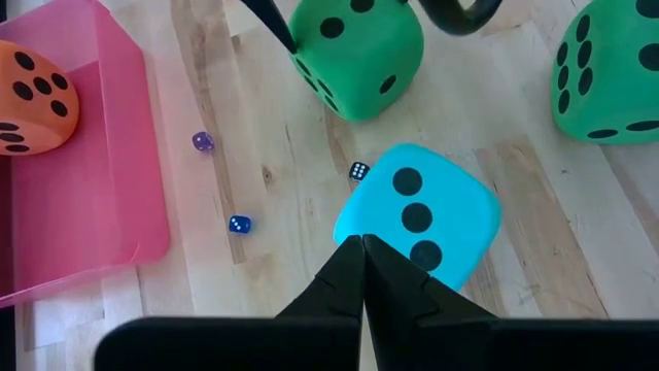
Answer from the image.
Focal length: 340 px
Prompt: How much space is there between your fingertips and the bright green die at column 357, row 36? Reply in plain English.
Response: From the fingertips, the distance to the bright green die at column 357, row 36 comes to 0.16 m.

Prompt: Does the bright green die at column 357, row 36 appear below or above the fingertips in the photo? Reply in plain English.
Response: The bright green die at column 357, row 36 appears above the fingertips in the photo.

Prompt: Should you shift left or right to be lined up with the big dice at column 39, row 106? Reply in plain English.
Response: To center on the big dice at column 39, row 106, the arm must translate left.

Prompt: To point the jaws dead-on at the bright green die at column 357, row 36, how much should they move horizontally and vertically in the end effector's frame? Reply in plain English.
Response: The sideways and vertical offset from the gripper's axis to the bright green die at column 357, row 36 is 0.01 m right and 0.07 m up.

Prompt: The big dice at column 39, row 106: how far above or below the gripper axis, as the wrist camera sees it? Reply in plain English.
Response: On the wrist cam picture, the big dice at column 39, row 106 is away from where the fingers aim, vertically, by 0.02 m up.

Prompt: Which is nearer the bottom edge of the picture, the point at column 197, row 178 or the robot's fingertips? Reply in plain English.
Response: The robot's fingertips are nearer the bottom of the picture than the point at column 197, row 178.

